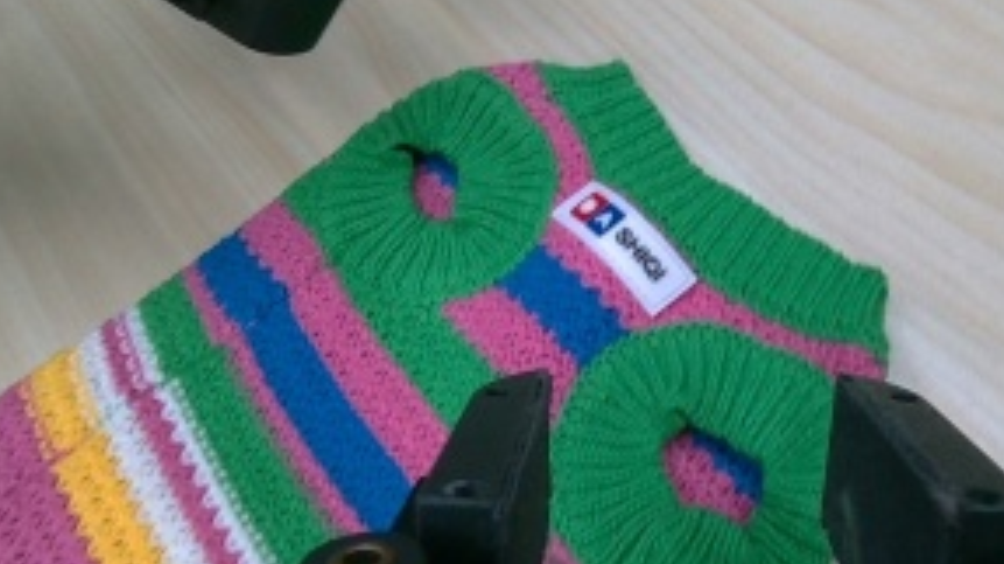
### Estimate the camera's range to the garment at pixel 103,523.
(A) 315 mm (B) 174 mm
B

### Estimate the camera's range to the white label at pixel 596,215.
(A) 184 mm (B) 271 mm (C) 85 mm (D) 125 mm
A

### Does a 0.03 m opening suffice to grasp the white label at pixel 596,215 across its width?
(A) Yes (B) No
A

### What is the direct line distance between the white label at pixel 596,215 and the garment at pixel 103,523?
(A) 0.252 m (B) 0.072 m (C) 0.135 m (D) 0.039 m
C

